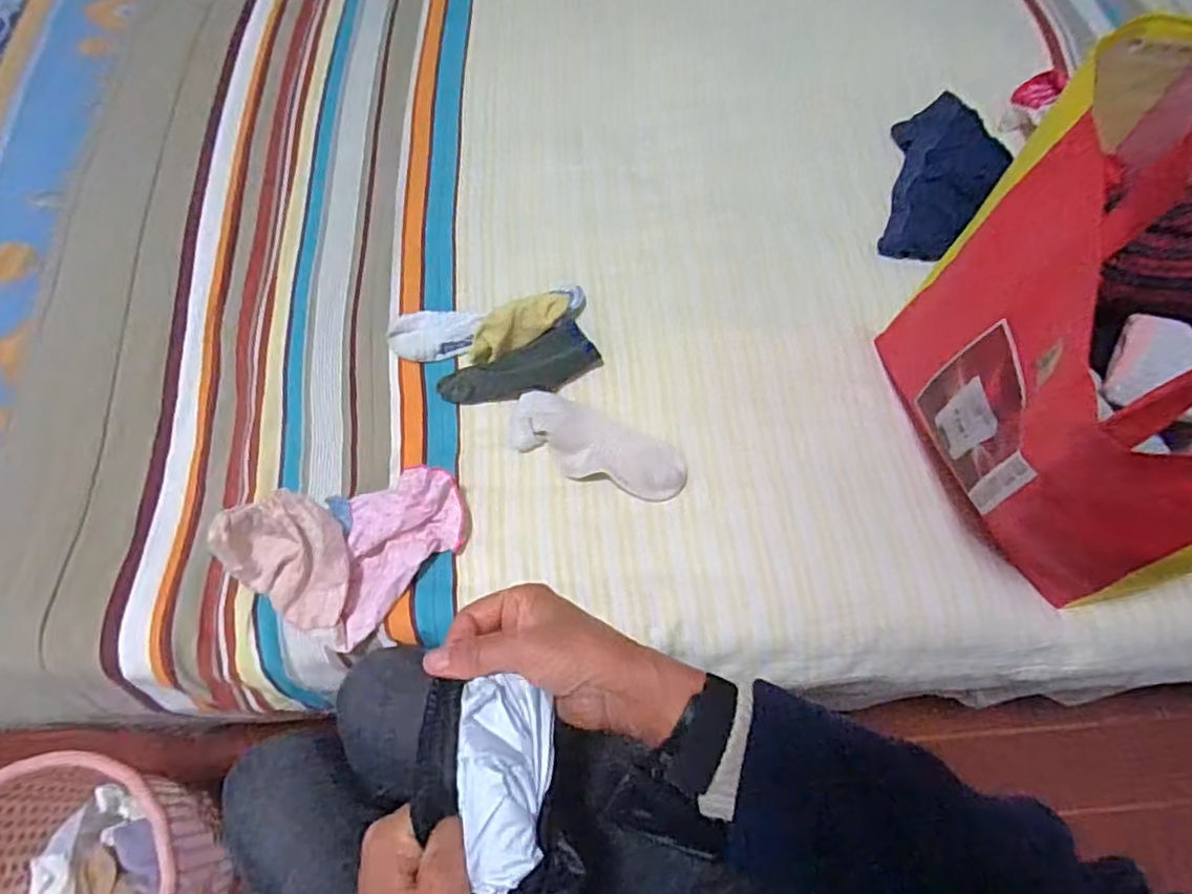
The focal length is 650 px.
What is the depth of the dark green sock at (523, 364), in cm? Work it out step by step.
Opposite edges: (447, 402), (587, 337)
True size: about 15.3 cm
Size in the image = sqrt((587 - 447)^2 + (402 - 337)^2) = 154 px
Depth = focal length * true size / size in the image = 650 * 15.3 / 154 = 64.6 cm
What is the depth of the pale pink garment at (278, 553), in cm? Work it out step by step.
Opposite edges: (209, 548), (348, 548)
True size: about 11.3 cm
Size in the image = 348 - 209 = 139 px
Depth = focal length * true size / size in the image = 650 * 11.3 / 139 = 52.8 cm
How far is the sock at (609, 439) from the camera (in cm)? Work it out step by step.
Opposite edges: (512, 408), (682, 490)
True size: about 18.0 cm
Size in the image = sqrt((682 - 512)^2 + (490 - 408)^2) = 189 px
Depth = focal length * true size / size in the image = 650 * 18.0 / 189 = 61.9 cm
